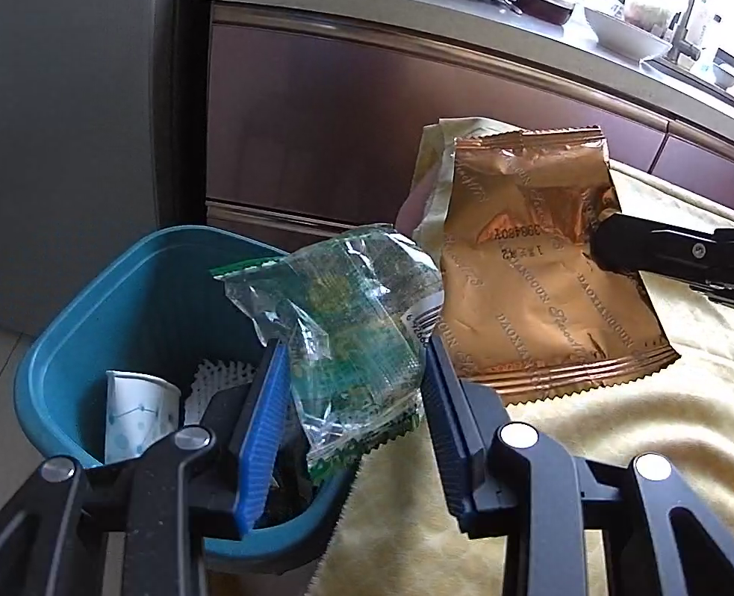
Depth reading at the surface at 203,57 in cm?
Around 57.6 cm.
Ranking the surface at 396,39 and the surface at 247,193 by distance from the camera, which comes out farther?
The surface at 247,193.
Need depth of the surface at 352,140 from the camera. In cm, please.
Around 62.4 cm.
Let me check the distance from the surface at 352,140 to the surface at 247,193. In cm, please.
Around 19.0 cm.
